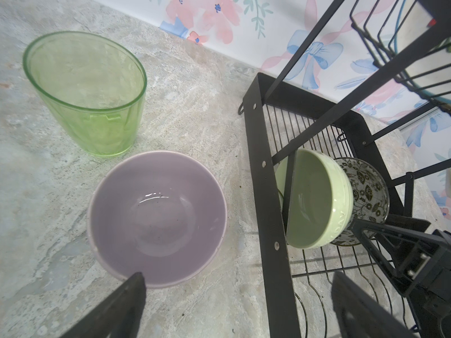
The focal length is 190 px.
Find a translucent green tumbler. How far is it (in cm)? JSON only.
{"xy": [65, 54], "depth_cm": 16.7}
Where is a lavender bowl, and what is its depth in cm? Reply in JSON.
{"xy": [157, 211], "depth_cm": 21.5}
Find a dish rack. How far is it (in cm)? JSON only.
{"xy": [292, 119], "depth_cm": 41.4}
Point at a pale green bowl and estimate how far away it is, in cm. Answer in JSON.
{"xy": [328, 208], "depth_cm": 20.0}
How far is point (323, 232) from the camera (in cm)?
19.2
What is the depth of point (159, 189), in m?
0.210
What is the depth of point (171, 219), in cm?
21.6
